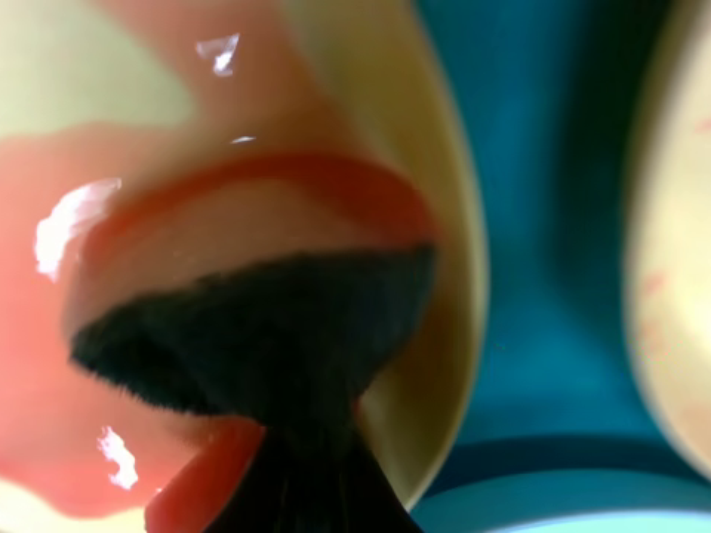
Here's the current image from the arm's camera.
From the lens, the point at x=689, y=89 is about 8 centimeters away.
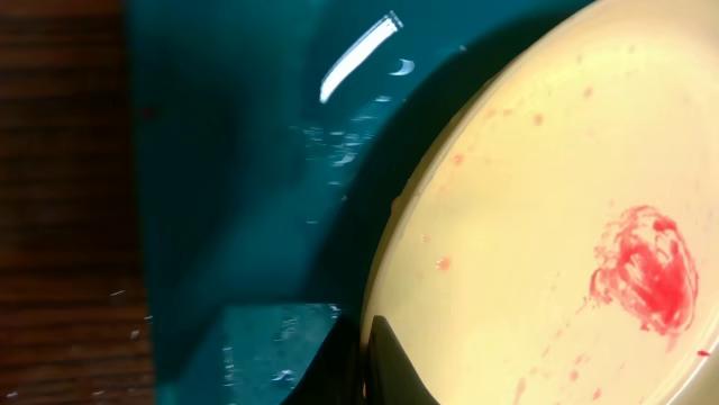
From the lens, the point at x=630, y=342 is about 14 centimeters away.
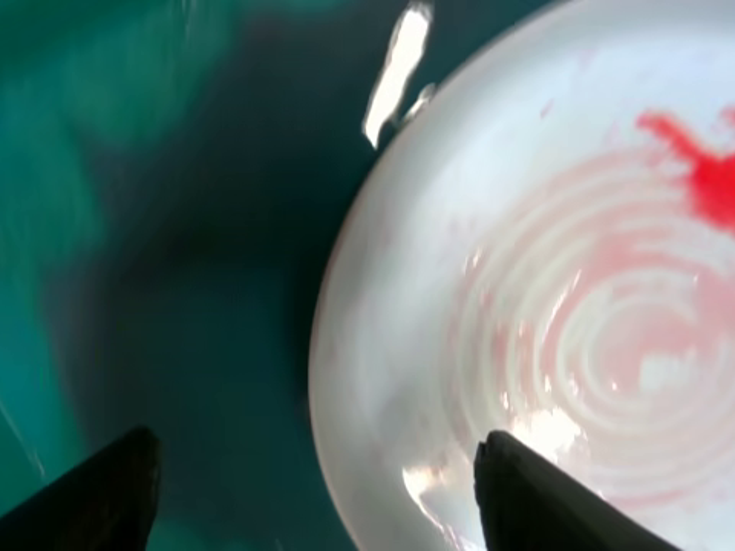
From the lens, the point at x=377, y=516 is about 15 centimeters away.
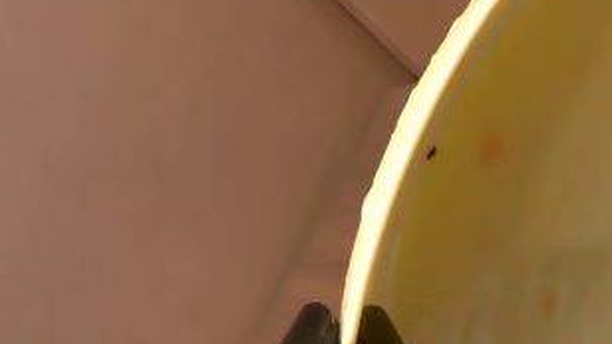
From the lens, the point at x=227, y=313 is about 76 centimeters away.
